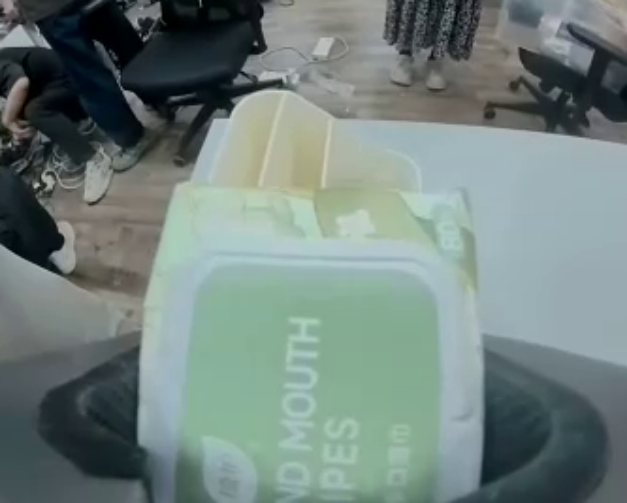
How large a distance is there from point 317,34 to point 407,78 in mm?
784

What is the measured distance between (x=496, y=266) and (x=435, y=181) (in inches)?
3.76

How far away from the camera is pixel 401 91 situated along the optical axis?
1328 millimetres

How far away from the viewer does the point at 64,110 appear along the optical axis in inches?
45.45

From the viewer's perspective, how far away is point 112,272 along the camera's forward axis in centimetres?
106.3

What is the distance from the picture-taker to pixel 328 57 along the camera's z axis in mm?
1469

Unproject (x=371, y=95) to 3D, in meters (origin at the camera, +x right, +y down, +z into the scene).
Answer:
(0.319, -0.815, 1.330)

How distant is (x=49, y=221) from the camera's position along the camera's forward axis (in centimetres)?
95.0

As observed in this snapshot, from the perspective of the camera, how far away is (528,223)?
22.8 cm

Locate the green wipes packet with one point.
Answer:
(311, 453)

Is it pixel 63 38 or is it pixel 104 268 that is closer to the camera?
pixel 63 38

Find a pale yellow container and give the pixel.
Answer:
[275, 144]

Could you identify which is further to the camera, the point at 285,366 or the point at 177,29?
the point at 177,29

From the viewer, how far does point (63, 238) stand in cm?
104.8

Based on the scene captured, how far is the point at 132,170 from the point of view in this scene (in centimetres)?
124.6

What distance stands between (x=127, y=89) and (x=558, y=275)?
1.303 m

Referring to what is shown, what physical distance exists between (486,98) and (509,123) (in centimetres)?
21.5

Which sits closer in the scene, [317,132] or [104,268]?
[317,132]

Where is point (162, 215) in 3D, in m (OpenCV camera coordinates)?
(-0.655, -0.138, 1.134)
